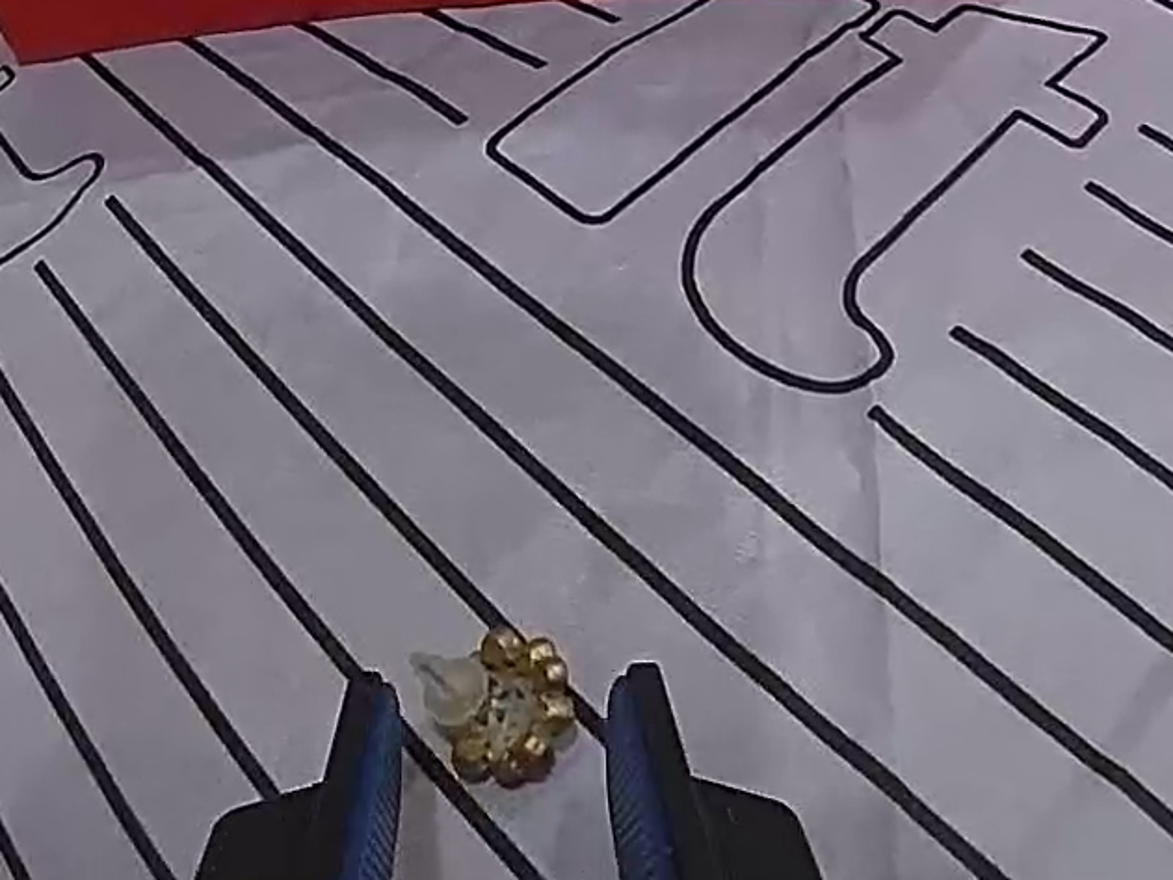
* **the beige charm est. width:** 17 mm.
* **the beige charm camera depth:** 137 mm.
